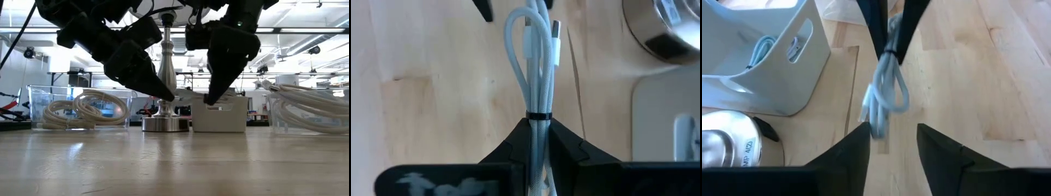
> How far does the white bin @ column 767, row 60 sit from the gripper fingertips?
1. 11.7 cm
2. 18.9 cm
1
